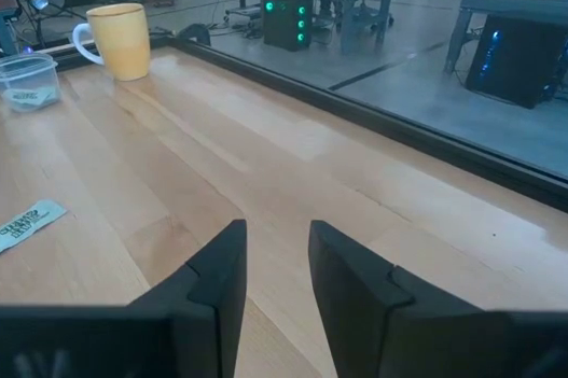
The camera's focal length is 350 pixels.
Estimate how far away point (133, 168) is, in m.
0.366
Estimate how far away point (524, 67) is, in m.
2.333
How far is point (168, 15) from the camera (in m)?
4.059
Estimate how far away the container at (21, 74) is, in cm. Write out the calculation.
Actual size ~ 7.9 cm
Edge pixels: (17, 55), (24, 111)
Size in the image = sqrt((24 - 17)**2 + (111 - 55)**2) = 56 px
Depth = focal length * actual size / size in the image = 350 * 7.9 / 56 = 49.4 cm
